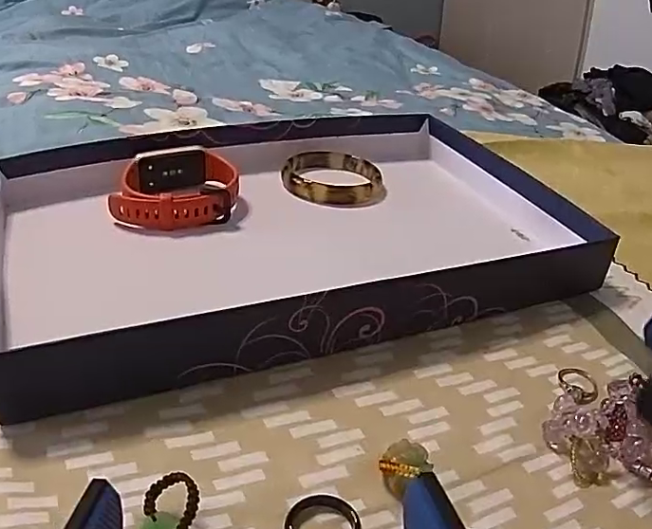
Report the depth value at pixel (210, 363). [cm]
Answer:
20.2
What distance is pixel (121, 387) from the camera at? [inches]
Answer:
7.5
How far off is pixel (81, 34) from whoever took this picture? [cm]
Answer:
118.4
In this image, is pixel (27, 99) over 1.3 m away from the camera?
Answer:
nope
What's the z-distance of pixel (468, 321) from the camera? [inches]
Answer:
10.0
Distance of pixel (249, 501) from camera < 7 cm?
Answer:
nope
